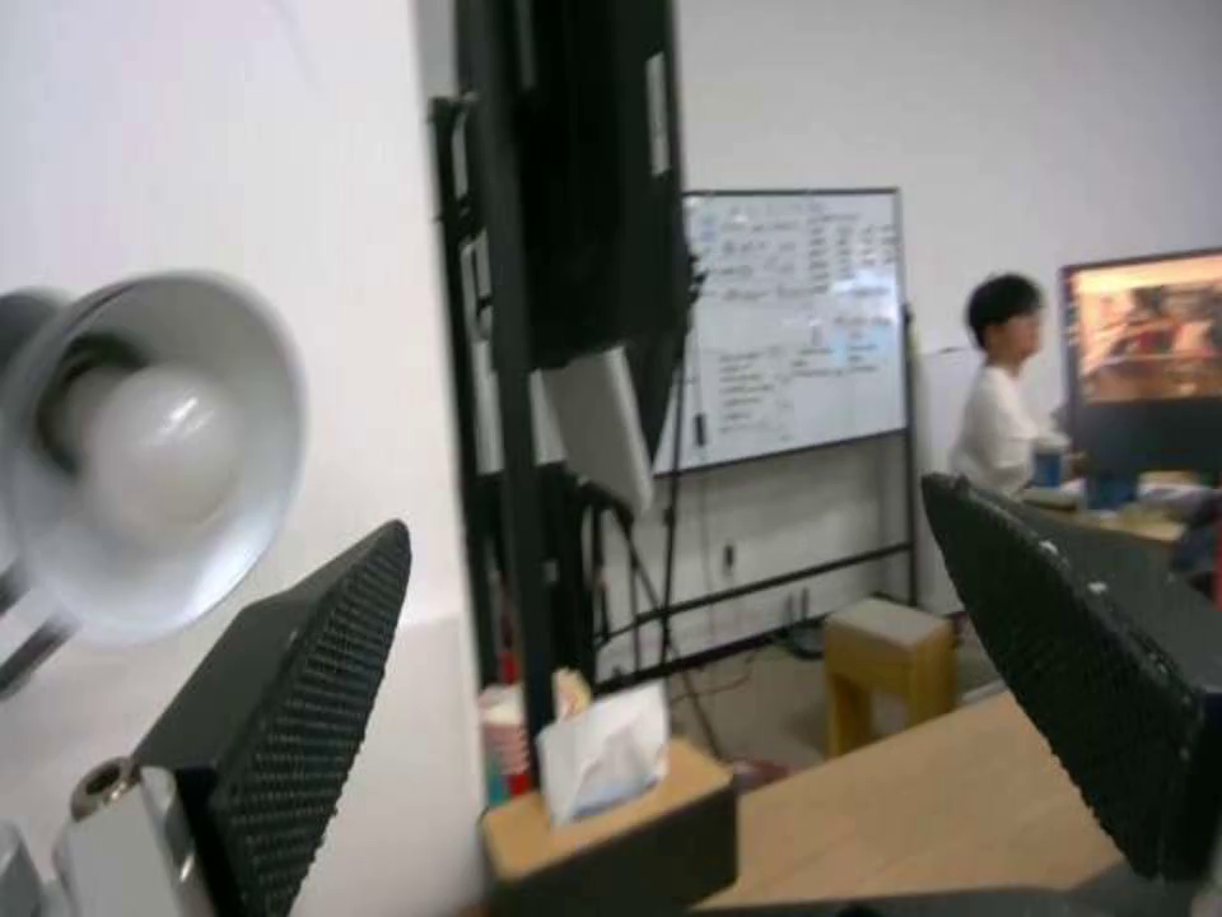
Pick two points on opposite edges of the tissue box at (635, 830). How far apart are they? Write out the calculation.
Physical span ≈ 22.8 cm
Edges: (485, 850), (736, 817)
Span in the image = sqrt((736 - 485)^2 + (850 - 817)^2) = 253 px
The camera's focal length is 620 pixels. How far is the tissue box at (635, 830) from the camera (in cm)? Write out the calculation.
Distance = focal length * physical span / span in the image = 620 * 22.8 / 253 = 55.9 cm
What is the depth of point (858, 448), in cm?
327.9
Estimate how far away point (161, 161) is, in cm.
48.3
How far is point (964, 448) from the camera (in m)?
2.58
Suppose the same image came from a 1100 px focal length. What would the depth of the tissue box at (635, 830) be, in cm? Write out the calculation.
Distance = focal length * physical span / span in the image = 1100 * 22.8 / 253 = 99.1 cm
